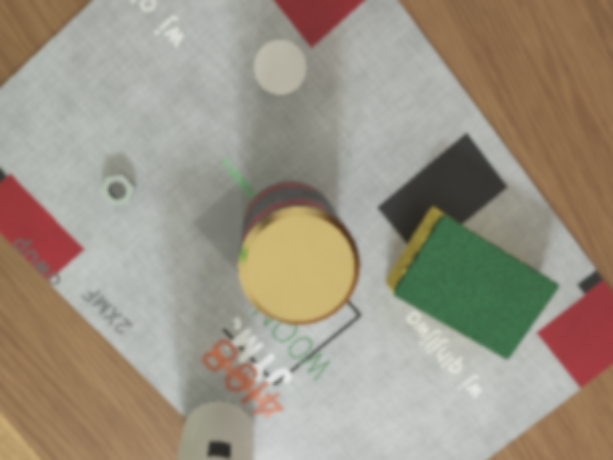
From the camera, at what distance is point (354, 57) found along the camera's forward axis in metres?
0.471

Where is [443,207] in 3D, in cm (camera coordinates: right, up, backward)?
(9.7, 1.4, -49.4)

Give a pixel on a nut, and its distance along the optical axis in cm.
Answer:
(109, 193), 46.8 cm

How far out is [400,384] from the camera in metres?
0.517

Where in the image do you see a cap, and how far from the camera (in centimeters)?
(280, 67), 43.9 centimeters

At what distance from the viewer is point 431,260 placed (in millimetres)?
464

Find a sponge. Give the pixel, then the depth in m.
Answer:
[471, 284], 0.469 m

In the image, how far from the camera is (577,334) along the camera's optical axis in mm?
519

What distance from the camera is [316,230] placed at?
36.6 centimetres

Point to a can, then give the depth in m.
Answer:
(296,256), 0.368 m

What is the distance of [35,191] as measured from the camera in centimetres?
47.2

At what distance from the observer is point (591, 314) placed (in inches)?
20.34

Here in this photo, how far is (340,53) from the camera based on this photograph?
18.51 inches
